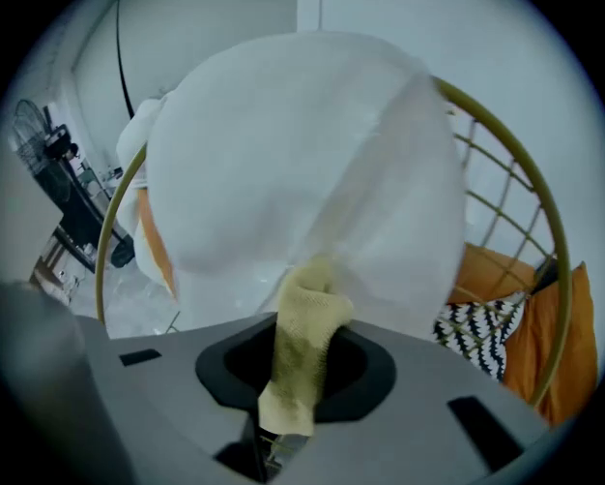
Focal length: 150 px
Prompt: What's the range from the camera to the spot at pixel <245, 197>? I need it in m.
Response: 0.162 m.

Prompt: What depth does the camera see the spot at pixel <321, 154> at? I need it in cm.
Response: 14.2 cm.

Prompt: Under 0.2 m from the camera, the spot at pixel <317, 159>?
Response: Yes.

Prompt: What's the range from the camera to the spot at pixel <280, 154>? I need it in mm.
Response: 144 mm.

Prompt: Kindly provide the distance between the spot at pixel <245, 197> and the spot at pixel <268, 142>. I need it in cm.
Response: 6.7 cm.

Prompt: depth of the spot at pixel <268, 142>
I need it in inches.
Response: 5.5 in.

